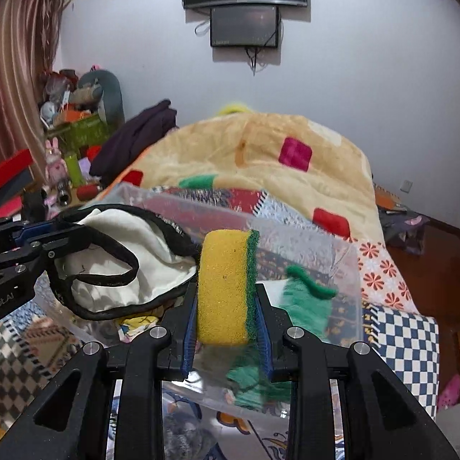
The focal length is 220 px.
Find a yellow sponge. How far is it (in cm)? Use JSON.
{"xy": [226, 274], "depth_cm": 10.9}
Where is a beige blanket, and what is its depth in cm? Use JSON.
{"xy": [300, 161], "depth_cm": 53.9}
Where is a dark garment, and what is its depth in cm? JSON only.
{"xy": [149, 127], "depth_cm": 71.3}
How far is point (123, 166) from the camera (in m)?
0.678
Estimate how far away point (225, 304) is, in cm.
10.2
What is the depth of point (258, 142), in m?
0.553
